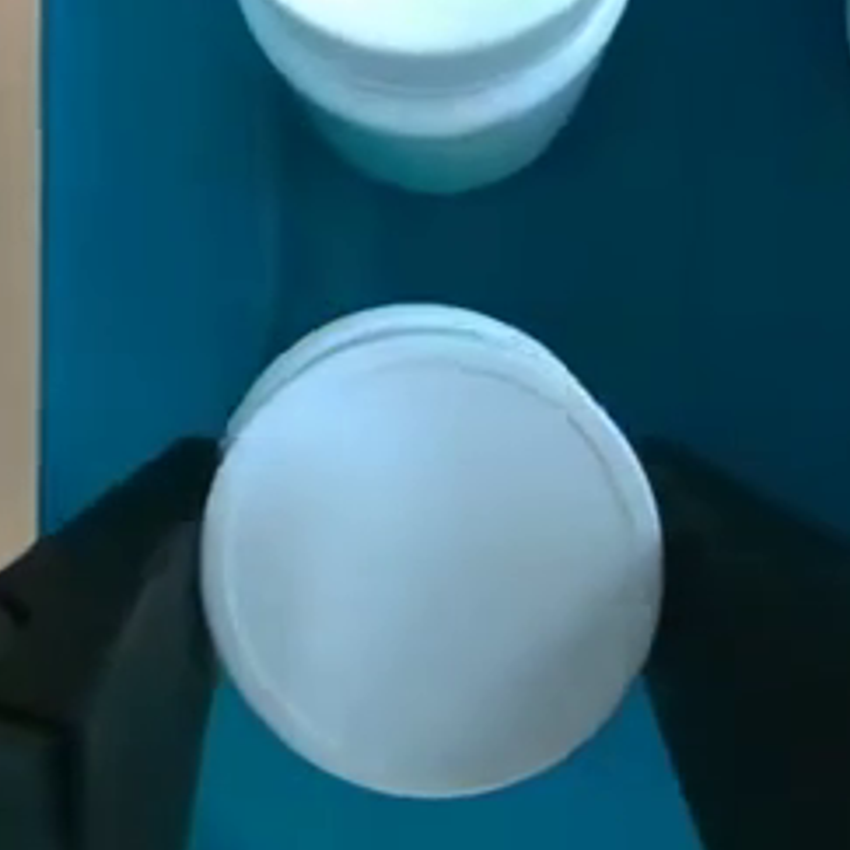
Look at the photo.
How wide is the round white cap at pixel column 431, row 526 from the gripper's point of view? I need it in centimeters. 3.6 cm or so.
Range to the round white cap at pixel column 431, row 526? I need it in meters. Around 0.090 m.
